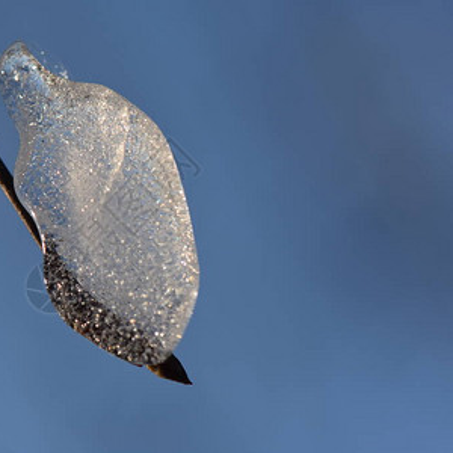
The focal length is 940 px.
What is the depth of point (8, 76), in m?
0.09
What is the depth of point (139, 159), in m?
0.08
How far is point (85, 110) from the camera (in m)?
0.09
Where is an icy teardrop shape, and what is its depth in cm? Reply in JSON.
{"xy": [101, 209], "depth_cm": 8.2}
